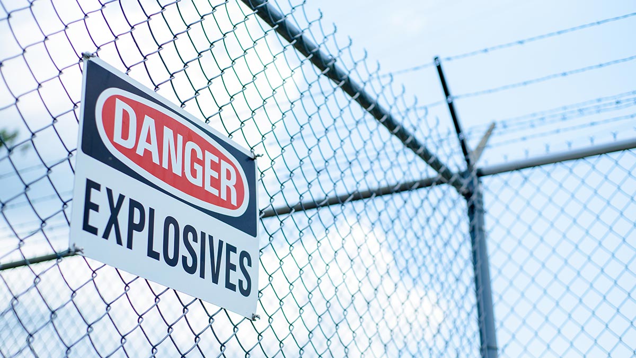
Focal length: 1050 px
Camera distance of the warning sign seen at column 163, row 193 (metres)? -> Roughly 2.1 meters.
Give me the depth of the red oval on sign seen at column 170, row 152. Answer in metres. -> Roughly 2.2 meters.
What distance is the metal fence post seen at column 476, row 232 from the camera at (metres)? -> Roughly 3.9 meters.
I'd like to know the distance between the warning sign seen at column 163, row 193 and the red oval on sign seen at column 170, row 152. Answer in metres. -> Roughly 0.1 meters.
